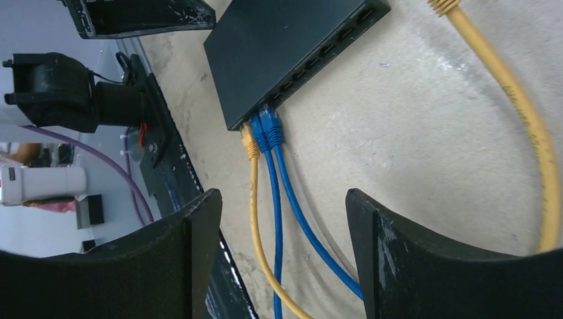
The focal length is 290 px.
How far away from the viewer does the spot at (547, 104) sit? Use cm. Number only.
12.8
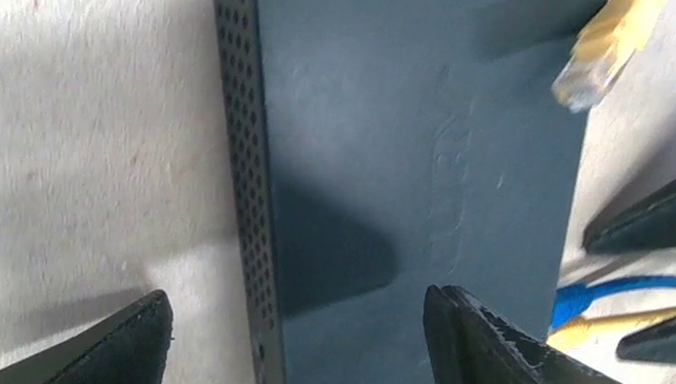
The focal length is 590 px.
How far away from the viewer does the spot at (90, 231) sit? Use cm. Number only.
13.9
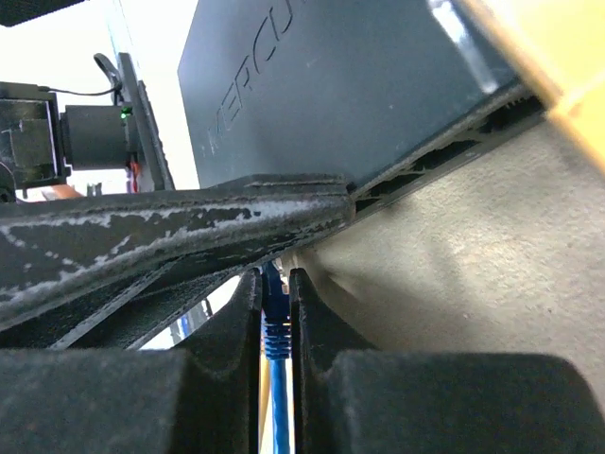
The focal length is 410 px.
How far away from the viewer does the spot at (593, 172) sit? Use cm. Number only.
6.9
